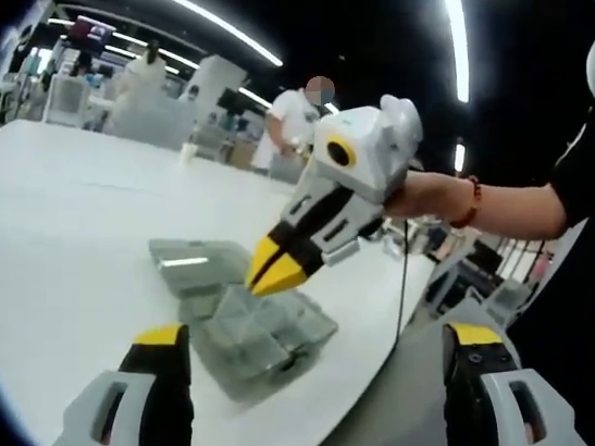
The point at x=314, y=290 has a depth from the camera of 17.1 inches.
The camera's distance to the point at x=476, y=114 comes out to 95.0 inches.
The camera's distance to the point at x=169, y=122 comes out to 41.7 inches.
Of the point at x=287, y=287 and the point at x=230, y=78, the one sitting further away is the point at x=230, y=78.
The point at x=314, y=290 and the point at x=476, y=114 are 147.4 inches apart.
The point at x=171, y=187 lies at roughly 22.5 inches from the camera.
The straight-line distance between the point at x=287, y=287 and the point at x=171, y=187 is 21.1 inches.
